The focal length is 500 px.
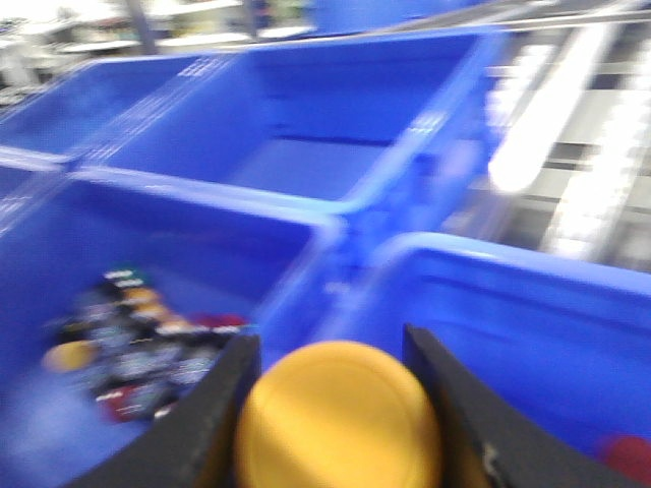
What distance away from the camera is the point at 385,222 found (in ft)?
1.391

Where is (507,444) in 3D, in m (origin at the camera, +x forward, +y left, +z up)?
(0.070, -0.025, -0.030)

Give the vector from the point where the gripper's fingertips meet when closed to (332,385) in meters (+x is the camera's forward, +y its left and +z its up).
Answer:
(-0.028, 0.000, 0.005)

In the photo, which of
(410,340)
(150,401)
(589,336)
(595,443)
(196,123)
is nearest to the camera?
(410,340)

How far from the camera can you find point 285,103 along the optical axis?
2.594ft

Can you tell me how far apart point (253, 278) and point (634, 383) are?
350 millimetres

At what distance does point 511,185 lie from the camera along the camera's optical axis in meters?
0.568

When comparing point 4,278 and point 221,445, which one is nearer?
point 221,445

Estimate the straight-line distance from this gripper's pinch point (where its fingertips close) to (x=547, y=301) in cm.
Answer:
22.0

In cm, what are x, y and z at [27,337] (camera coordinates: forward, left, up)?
(62.4, 37.4, -12.9)

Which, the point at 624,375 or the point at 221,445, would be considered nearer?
the point at 221,445

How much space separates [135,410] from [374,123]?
0.473m

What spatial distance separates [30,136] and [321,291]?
34.13 inches

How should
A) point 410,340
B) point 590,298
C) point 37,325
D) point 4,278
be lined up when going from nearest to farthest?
point 410,340
point 590,298
point 4,278
point 37,325

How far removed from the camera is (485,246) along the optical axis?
31.3cm

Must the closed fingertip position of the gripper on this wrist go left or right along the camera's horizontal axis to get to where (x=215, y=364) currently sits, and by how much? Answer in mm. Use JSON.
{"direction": "left", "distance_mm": 23}

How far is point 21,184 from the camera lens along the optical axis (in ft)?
2.204

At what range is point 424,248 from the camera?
330mm

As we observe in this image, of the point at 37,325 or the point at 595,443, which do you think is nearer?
the point at 595,443

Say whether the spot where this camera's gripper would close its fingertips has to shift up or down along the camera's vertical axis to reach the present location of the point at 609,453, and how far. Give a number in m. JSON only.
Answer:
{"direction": "down", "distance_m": 0.092}

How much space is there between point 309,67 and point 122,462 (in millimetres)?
695

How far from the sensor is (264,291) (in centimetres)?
53.3

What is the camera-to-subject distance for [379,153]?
29.30 inches

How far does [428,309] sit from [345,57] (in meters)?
0.418

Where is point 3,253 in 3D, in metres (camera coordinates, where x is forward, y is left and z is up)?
(0.589, 0.381, -0.024)

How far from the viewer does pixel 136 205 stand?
1.858ft

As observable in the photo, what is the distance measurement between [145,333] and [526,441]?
1.736 feet
